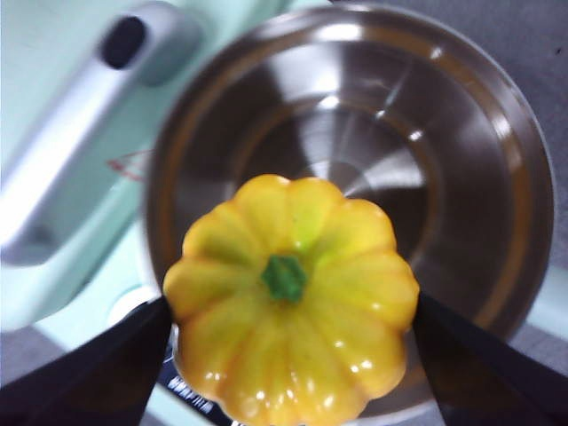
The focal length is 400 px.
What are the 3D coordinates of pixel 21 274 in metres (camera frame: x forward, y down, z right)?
(0.210, 0.033, -0.141)

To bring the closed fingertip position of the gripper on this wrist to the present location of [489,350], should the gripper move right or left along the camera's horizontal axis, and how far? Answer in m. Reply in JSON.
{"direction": "right", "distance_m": 0.042}

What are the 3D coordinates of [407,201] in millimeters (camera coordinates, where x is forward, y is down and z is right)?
(217, -5, 63)

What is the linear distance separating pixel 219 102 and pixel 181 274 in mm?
84

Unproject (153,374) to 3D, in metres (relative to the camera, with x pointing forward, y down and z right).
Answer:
(0.108, 0.044, -0.037)

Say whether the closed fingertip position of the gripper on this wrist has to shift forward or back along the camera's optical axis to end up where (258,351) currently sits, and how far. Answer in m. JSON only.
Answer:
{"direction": "back", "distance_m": 0.021}

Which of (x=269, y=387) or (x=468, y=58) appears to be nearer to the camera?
(x=269, y=387)

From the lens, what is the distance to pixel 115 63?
164 millimetres

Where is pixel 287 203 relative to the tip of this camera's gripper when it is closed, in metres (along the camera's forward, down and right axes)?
(0.001, -0.032, -0.002)

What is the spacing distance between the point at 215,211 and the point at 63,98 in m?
0.09

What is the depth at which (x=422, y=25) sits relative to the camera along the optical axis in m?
0.14

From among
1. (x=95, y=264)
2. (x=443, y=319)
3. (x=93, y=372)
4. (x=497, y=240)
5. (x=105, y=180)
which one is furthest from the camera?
(x=95, y=264)

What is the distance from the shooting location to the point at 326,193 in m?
0.12

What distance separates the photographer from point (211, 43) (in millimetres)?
181

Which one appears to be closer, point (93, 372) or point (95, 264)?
point (93, 372)

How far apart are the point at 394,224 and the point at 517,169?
0.255 feet

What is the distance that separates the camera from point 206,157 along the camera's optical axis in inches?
7.26

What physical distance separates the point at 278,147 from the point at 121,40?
0.09 meters

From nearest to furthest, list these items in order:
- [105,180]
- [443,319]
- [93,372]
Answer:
[93,372]
[443,319]
[105,180]

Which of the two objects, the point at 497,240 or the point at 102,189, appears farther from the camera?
the point at 102,189

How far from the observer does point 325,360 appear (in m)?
0.10

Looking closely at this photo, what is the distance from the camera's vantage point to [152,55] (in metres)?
0.17

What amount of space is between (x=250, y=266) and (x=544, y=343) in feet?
0.92

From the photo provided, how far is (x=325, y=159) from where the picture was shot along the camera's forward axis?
220 millimetres

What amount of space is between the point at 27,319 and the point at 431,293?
21.9 centimetres

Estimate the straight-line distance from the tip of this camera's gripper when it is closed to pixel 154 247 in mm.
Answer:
70

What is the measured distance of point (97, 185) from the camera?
204mm
